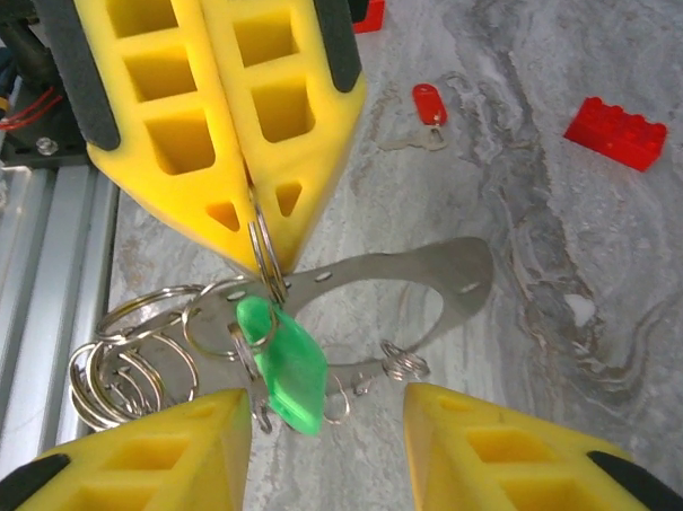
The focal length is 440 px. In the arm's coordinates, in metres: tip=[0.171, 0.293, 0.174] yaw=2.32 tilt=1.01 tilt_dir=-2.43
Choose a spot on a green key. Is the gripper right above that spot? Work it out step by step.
Green key: pixel (285, 367)
Going straight down, the gripper lands at: (314, 474)
Error right in the picture ~ -0.010 m
Error up in the picture ~ 0.011 m
Picture right, in the arm's axes = (cos(yaw), sin(yaw)) = (cos(2.32), sin(2.32)) = (-0.681, 0.732)
Picture up, in the arm's axes = (-sin(yaw), cos(yaw)) = (-0.732, -0.681)
Move = error right * picture right + error up * picture up = -0.010 * (-0.681, 0.732) + 0.011 * (-0.732, -0.681) = (-0.001, -0.015) m
Goal = tip + move = (0.171, 0.293) + (-0.001, -0.015) = (0.170, 0.278) m
Length of the move = sqrt((-0.001)**2 + (-0.015)**2) = 0.015 m
Lined up (within 0.02 m)? 0.015 < 0.02, so yes
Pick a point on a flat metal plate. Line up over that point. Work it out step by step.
Flat metal plate: pixel (463, 272)
Going straight down, the gripper lands at: (314, 474)
Error right in the picture ~ 0.098 m
Error up in the picture ~ 0.115 m
Picture right, in the arm's axes = (cos(yaw), sin(yaw)) = (cos(2.32), sin(2.32)) = (-0.681, 0.732)
Picture up, in the arm's axes = (-sin(yaw), cos(yaw)) = (-0.732, -0.681)
Move = error right * picture right + error up * picture up = 0.098 * (-0.681, 0.732) + 0.115 * (-0.732, -0.681) = (-0.151, -0.007) m
Goal = tip + move = (0.171, 0.293) + (-0.151, -0.007) = (0.020, 0.286) m
Length of the move = sqrt((-0.151)**2 + (-0.007)**2) = 0.151 m
Already lined up (within 0.02 m)? 0.151 >= 0.02, so no
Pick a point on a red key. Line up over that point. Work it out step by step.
Red key: pixel (427, 104)
Going straight down, the gripper lands at: (314, 474)
Error right in the picture ~ 0.094 m
Error up in the picture ~ 0.267 m
Picture right, in the arm's axes = (cos(yaw), sin(yaw)) = (cos(2.32), sin(2.32)) = (-0.681, 0.732)
Picture up, in the arm's axes = (-sin(yaw), cos(yaw)) = (-0.732, -0.681)
Move = error right * picture right + error up * picture up = 0.094 * (-0.681, 0.732) + 0.267 * (-0.732, -0.681) = (-0.259, -0.113) m
Goal = tip + move = (0.171, 0.293) + (-0.259, -0.113) = (-0.088, 0.180) m
Length of the move = sqrt((-0.259)**2 + (-0.113)**2) = 0.283 m
Already lined up (within 0.02 m)? 0.283 >= 0.02, so no
